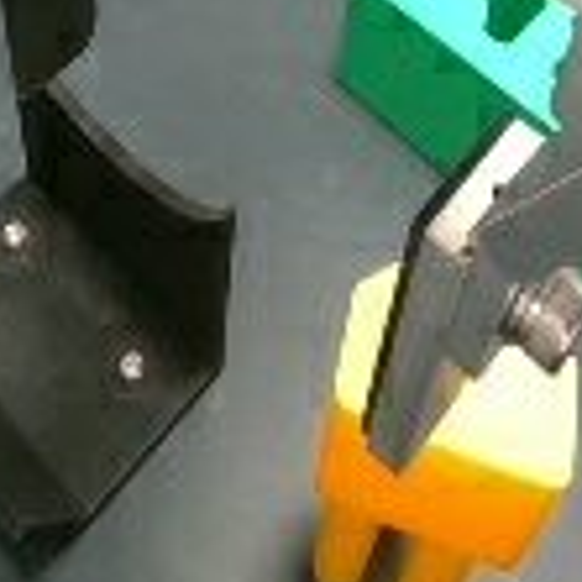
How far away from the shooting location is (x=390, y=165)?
0.413 metres

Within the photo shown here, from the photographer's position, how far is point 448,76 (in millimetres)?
388

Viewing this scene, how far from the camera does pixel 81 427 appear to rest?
313 mm

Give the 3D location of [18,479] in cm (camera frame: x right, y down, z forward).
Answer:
(-9.7, 5.0, 27.9)

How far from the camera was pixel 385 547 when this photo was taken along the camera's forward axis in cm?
31.4

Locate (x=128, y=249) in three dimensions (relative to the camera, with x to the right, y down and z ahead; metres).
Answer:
(-0.068, -0.013, 0.337)

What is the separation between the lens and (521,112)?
0.368 m

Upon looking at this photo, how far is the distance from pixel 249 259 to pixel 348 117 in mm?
88

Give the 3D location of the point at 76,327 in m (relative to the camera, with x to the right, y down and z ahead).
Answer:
(-0.090, 0.011, 0.335)

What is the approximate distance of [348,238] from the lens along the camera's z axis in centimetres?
38.6

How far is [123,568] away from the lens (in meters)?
0.295

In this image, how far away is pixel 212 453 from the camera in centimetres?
32.4

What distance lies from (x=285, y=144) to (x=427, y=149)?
6.8 cm

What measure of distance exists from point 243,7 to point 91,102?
99 millimetres

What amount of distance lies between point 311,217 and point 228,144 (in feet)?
0.171

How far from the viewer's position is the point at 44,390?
1.046ft

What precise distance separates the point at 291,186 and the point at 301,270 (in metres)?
0.039
